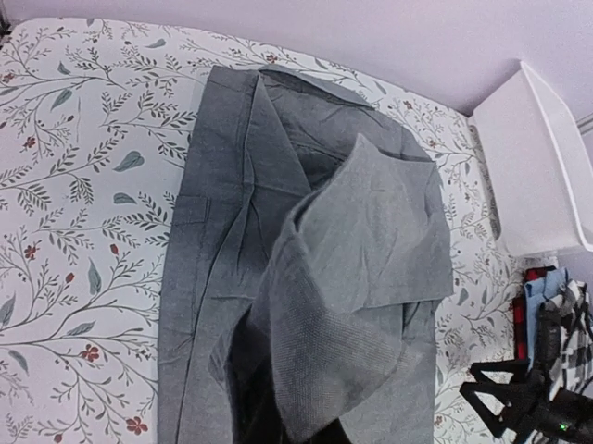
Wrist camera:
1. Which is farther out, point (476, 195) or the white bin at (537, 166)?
point (476, 195)
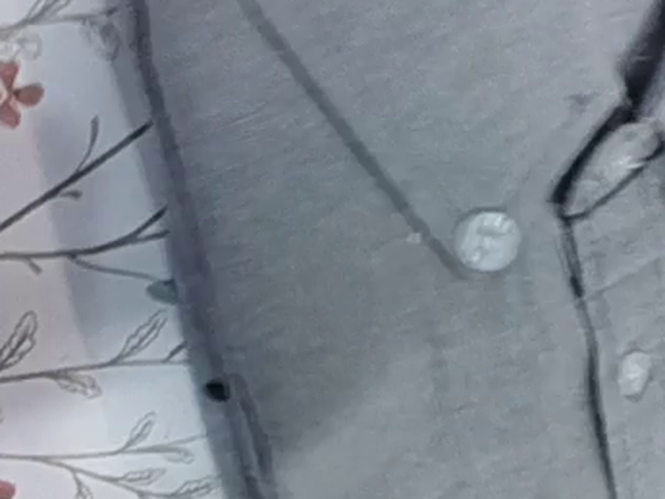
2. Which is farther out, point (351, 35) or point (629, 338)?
point (629, 338)
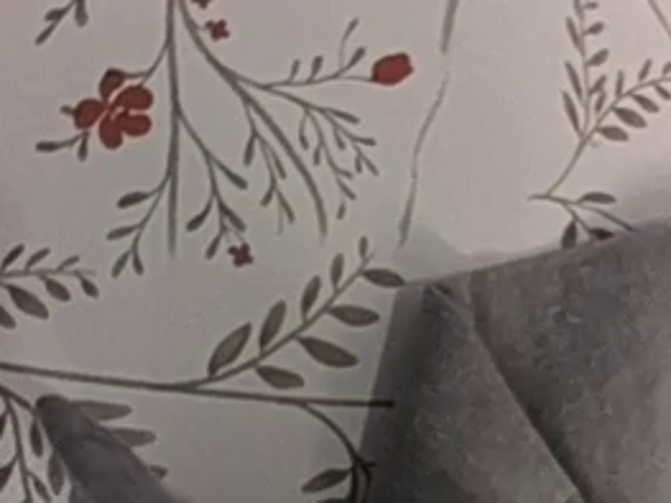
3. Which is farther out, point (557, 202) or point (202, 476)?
point (557, 202)
